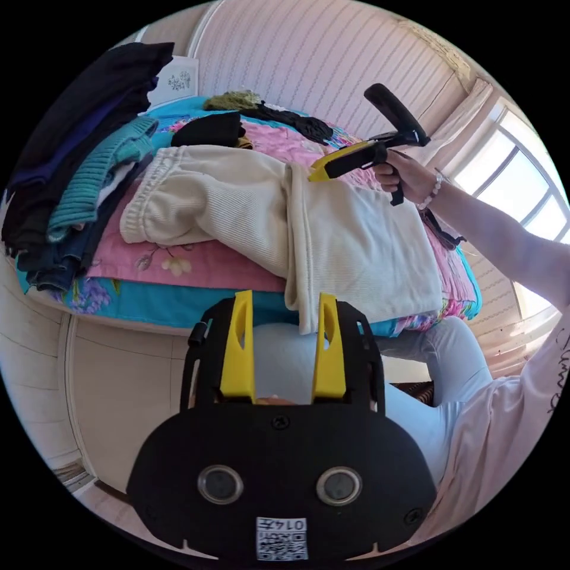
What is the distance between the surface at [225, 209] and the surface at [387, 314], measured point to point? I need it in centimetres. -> distance from the surface at [225, 209] to the surface at [387, 314] is roughly 35.3 cm
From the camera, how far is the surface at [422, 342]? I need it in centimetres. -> Seen from the camera, the surface at [422, 342] lies at a depth of 58.3 cm.
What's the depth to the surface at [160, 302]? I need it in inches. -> Measured from the camera, the surface at [160, 302] is 9.2 in away.
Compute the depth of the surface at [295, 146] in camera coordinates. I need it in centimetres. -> The range from the camera to the surface at [295, 146] is 53.7 cm.
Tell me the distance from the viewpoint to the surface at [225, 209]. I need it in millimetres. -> Measured from the camera, the surface at [225, 209] is 185 mm away.
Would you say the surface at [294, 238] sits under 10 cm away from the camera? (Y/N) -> N.
